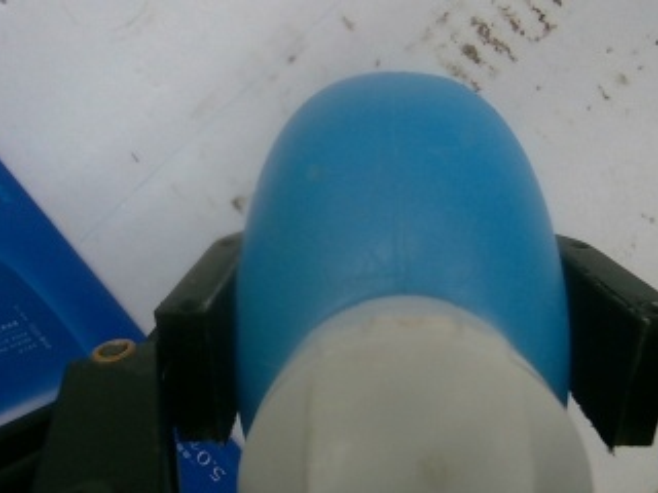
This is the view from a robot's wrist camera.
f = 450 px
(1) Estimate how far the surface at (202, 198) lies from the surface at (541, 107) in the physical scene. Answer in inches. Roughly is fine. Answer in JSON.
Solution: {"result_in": 7}
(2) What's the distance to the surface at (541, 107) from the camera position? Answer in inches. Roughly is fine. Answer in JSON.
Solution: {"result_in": 8}
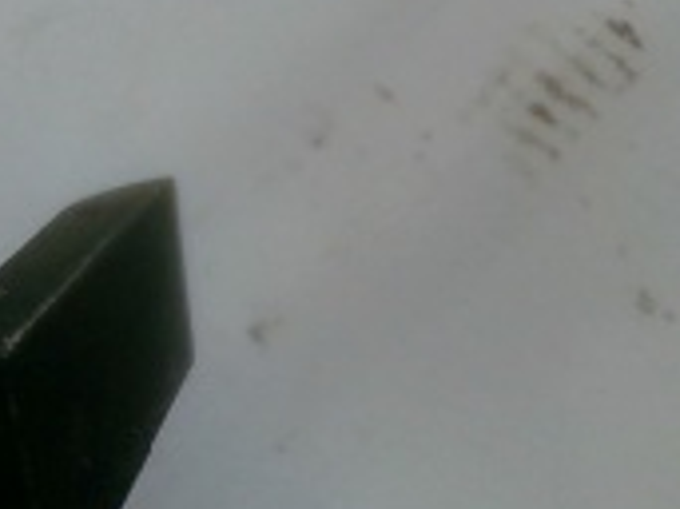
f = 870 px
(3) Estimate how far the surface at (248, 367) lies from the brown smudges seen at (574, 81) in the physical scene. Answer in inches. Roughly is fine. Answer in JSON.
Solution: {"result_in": 6}
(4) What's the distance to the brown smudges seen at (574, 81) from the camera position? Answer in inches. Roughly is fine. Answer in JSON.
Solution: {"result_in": 13}
